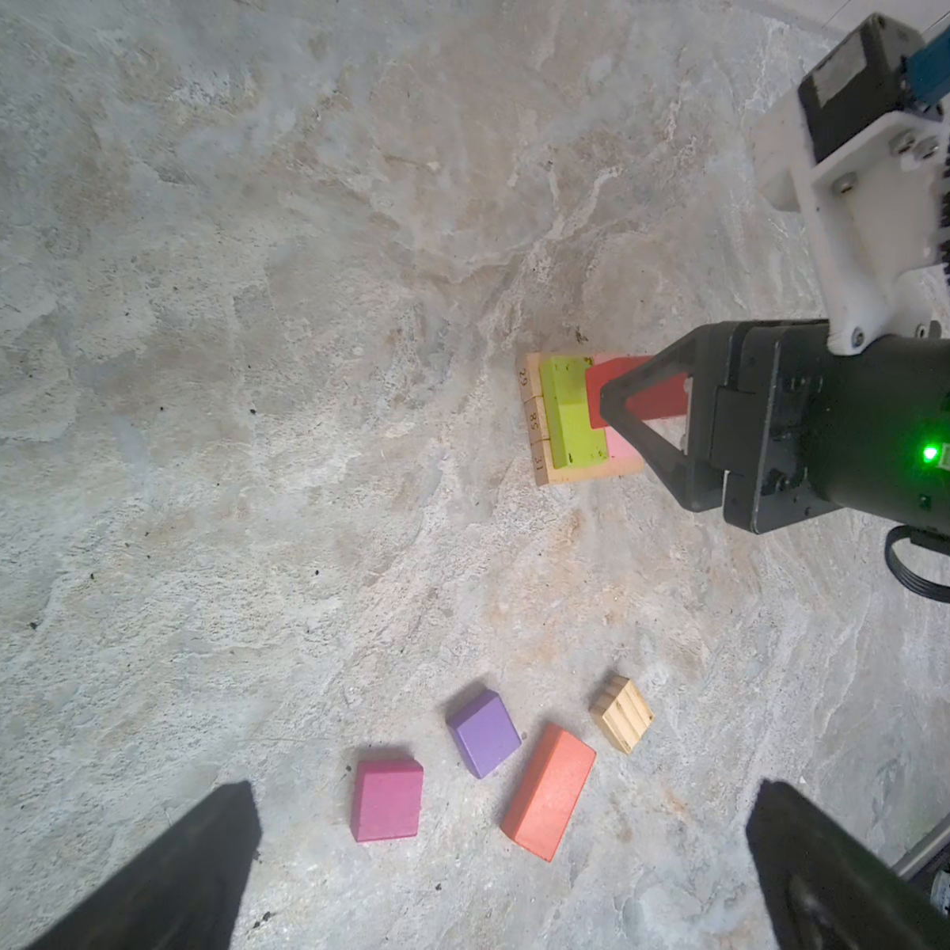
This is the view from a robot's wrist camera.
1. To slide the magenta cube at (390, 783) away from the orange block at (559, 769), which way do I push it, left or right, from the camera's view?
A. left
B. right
A
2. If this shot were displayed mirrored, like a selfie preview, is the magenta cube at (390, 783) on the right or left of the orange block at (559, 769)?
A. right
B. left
A
